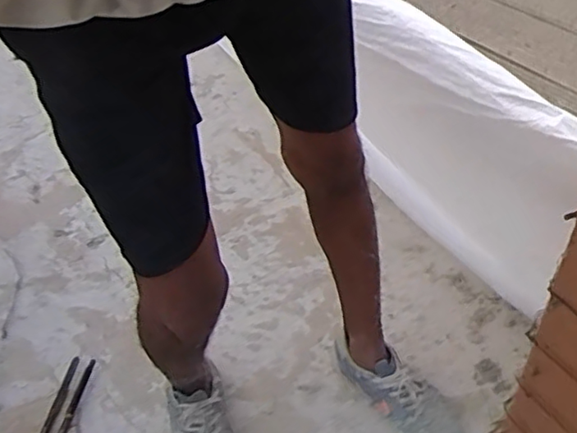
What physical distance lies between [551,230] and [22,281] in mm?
1072

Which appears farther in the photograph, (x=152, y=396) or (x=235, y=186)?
(x=235, y=186)

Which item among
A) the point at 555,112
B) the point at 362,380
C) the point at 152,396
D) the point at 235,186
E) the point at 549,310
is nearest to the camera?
the point at 549,310

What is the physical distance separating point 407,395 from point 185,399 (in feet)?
1.183

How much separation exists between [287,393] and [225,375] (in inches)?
4.88

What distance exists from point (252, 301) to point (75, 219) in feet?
1.535

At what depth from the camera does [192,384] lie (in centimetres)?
97.3

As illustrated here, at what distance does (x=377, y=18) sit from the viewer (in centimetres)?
92.4

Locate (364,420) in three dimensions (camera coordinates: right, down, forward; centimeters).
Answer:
(12.9, 34.8, 102.2)

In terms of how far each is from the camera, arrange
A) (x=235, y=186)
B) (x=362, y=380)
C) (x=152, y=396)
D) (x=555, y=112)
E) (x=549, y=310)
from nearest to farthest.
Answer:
(x=549, y=310) < (x=555, y=112) < (x=362, y=380) < (x=152, y=396) < (x=235, y=186)

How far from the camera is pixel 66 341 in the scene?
47.74 inches

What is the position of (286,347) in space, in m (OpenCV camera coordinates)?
(-0.002, 0.247, 1.142)

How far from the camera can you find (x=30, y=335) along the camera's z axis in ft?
4.037

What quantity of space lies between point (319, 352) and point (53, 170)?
0.841 m

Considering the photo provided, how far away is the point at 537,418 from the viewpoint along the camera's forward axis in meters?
0.748

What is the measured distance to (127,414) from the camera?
104.7 cm

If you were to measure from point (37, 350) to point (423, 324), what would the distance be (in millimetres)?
737

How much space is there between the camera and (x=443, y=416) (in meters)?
0.969

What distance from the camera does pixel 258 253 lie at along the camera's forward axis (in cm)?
132.7

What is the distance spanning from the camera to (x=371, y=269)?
0.910 m

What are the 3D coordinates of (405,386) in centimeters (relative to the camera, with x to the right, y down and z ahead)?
(19.0, 27.6, 96.6)

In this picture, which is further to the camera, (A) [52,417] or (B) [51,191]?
(B) [51,191]

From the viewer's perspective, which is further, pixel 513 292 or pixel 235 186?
pixel 235 186
